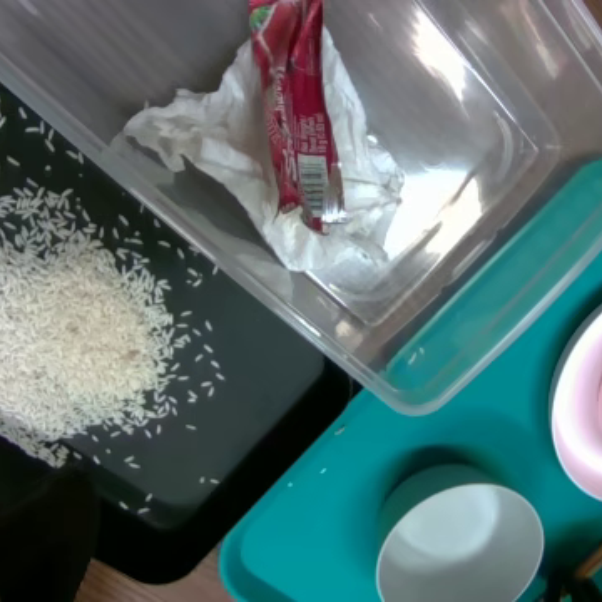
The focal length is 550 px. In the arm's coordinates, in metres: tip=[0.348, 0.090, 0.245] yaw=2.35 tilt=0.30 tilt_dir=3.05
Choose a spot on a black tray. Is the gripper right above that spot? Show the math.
Black tray: pixel (154, 544)
Where the gripper would land: (269, 263)
Error right in the image ≈ -0.081 m
Error up in the image ≈ -0.193 m
Image right, in the arm's axes = (cos(yaw), sin(yaw)) = (cos(2.35), sin(2.35)) = (-0.703, 0.711)
Image up, in the arm's axes = (-sin(yaw), cos(yaw)) = (-0.711, -0.703)
Move = error right * image right + error up * image up = -0.081 * (-0.703, 0.711) + (-0.193) * (-0.711, -0.703) = (0.194, 0.078) m
Goal = tip + move = (0.348, 0.090) + (0.194, 0.078) = (0.542, 0.168) m
Length of the move = sqrt(0.194^2 + 0.078^2) = 0.209 m
Lined up (within 0.02 m)? 0.209 >= 0.02, so no
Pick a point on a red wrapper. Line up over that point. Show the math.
Red wrapper: pixel (293, 40)
Where the gripper would land: (269, 263)
Error right in the image ≈ 0.016 m
Error up in the image ≈ 0.113 m
Image right, in the arm's axes = (cos(yaw), sin(yaw)) = (cos(2.35), sin(2.35)) = (-0.703, 0.711)
Image up, in the arm's axes = (-sin(yaw), cos(yaw)) = (-0.711, -0.703)
Move = error right * image right + error up * image up = 0.016 * (-0.703, 0.711) + 0.113 * (-0.711, -0.703) = (-0.092, -0.068) m
Goal = tip + move = (0.348, 0.090) + (-0.092, -0.068) = (0.256, 0.022) m
Length of the move = sqrt((-0.092)^2 + (-0.068)^2) = 0.114 m
Lined up to begin with (within 0.02 m)? 0.114 >= 0.02, so no
